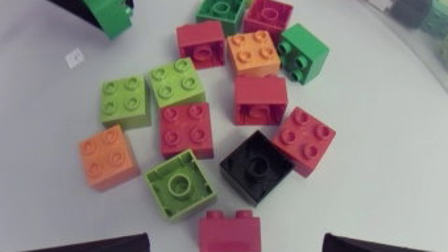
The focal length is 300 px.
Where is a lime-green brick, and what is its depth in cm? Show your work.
Position in the image: (179, 186)
Edges: (156, 199), (203, 173)
Span in the image = sqrt((203 - 156)**2 + (199 - 173)**2) = 54 px
Actual span ~ 3.2 cm
Depth = focal length * actual span / span in the image = 300 * 3.2 / 54 = 17.8 cm
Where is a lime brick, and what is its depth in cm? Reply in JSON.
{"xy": [177, 87], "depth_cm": 19.0}
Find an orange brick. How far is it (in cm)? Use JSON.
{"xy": [110, 165], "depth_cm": 17.2}
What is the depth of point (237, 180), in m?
0.169
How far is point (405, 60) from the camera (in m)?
0.232
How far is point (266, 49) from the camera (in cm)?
19.9
